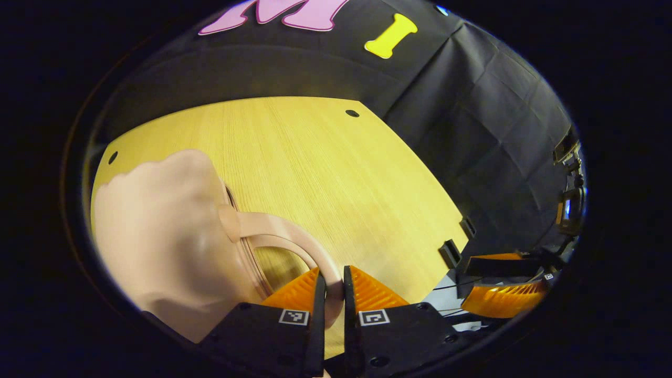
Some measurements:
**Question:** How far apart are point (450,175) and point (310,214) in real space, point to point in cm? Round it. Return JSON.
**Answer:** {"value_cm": 73}

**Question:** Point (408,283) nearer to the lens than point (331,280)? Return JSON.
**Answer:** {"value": false}

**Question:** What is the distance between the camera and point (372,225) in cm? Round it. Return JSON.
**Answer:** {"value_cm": 26}

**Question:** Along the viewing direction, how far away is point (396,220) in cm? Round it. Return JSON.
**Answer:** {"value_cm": 28}

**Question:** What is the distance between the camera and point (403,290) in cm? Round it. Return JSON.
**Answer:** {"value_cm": 21}

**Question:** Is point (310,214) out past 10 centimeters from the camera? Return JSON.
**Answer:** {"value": true}

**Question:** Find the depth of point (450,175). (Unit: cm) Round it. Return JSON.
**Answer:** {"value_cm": 66}

